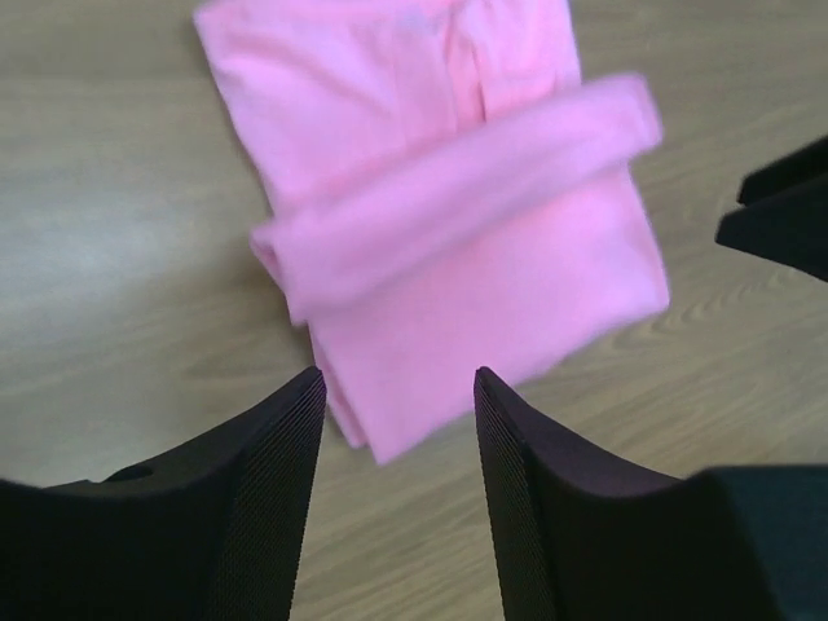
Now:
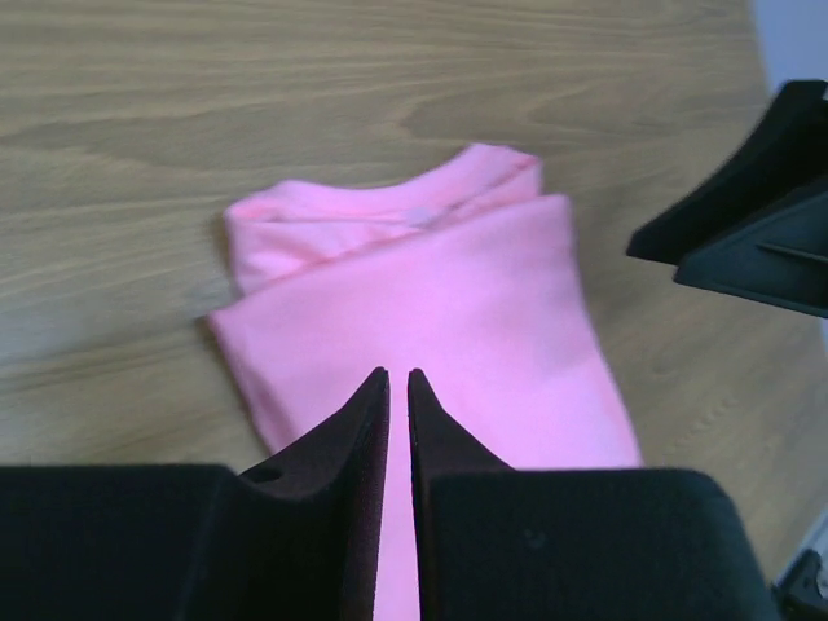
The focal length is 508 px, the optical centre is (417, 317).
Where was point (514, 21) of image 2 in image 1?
out of view
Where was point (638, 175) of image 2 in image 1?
out of view
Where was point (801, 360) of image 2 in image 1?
out of view
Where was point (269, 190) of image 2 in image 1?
out of view
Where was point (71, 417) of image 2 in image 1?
[117, 130]
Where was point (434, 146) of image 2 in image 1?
out of view
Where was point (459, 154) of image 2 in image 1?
out of view
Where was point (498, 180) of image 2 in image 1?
out of view
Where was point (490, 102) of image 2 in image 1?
out of view
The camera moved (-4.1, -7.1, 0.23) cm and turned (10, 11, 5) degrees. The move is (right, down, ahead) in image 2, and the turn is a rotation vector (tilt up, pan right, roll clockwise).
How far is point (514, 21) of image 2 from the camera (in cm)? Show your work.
In image 1: out of view, so can't triangulate
Depth by eye ≈ 36.4 cm
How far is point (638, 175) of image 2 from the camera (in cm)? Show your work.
In image 1: out of view, so can't triangulate
Depth by eye ≈ 43.4 cm
